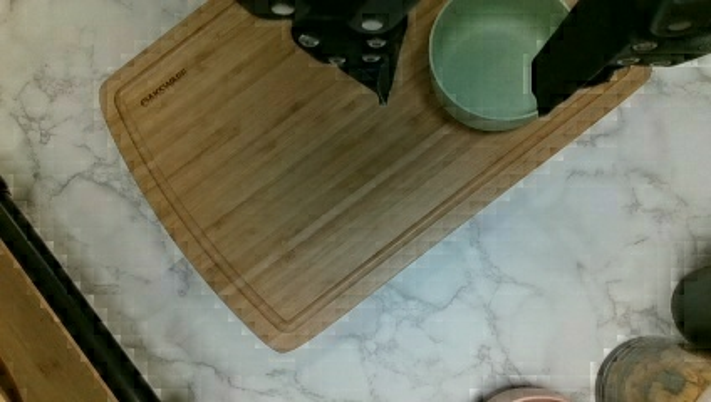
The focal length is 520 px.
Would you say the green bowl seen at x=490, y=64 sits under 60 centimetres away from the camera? Yep
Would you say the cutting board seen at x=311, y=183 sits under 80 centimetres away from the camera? Yep
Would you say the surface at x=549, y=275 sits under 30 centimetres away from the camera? Nope
